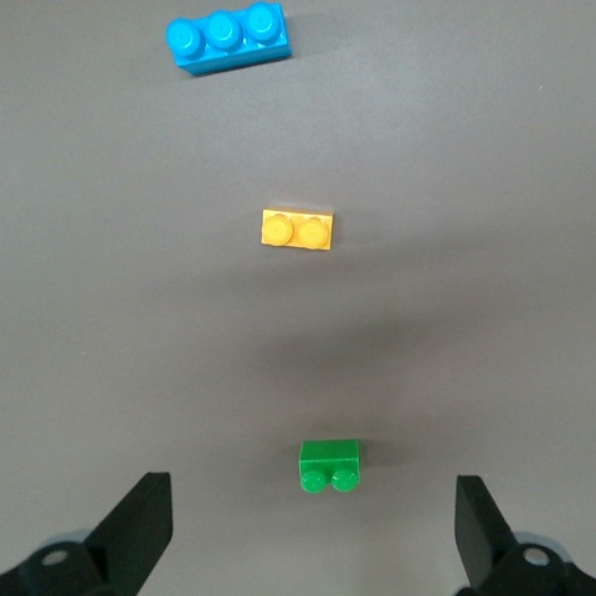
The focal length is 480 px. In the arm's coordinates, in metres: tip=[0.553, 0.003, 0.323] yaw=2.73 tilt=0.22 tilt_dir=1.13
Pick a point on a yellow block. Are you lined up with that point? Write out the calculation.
Yellow block: at (296, 229)
Where the gripper would land: (337, 266)
Gap right in the picture ≈ -0.036 m
Gap up in the picture ≈ 0.043 m
Picture right, in the arm's axes = (cos(yaw), sin(yaw)) = (cos(2.73), sin(2.73)) = (-0.916, 0.400)
Picture up, in the arm's axes = (-sin(yaw), cos(yaw)) = (-0.400, -0.916)
Move = gap right × picture right + gap up × picture up = -0.036 × (-0.916, 0.400) + 0.043 × (-0.400, -0.916) = (0.016, -0.054) m
New position = tip + move = (0.553, 0.003) + (0.016, -0.054) = (0.569, -0.051) m
Length of the move = √(0.016² + (-0.054)²) = 0.056 m
Lined up (within 0.02 m)? 0.056 ≥ 0.02, so no
